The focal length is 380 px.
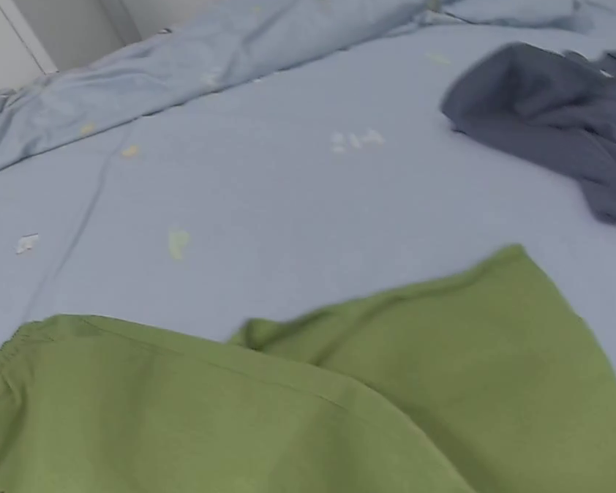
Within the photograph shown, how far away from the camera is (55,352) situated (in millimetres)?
227

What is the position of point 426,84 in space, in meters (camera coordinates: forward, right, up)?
(0.454, 0.146, 0.188)

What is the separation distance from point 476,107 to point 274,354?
11.41 inches

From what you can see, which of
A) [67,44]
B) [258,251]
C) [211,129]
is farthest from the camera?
[67,44]

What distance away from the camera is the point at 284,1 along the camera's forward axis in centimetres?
61.0

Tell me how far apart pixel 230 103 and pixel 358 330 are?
0.401 meters

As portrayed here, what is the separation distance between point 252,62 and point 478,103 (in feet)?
1.110

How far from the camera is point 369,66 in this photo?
1.695ft

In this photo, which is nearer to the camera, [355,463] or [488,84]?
[355,463]

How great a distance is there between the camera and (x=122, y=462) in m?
0.169

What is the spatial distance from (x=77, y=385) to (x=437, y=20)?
69.9cm

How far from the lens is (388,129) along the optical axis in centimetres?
39.9

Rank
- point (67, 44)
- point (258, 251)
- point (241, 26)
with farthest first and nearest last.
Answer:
1. point (67, 44)
2. point (241, 26)
3. point (258, 251)

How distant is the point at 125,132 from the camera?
21.48 inches

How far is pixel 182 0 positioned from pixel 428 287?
5.100 feet

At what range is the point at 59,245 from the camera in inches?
14.62

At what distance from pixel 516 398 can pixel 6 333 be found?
1.380ft

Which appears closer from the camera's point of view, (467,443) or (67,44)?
(467,443)

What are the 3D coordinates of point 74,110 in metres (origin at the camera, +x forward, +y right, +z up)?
(0.609, -0.411, 0.275)

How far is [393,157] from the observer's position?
0.363 m

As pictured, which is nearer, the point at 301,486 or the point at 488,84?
the point at 301,486

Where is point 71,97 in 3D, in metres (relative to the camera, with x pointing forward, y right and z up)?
(0.631, -0.433, 0.313)

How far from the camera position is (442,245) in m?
0.284
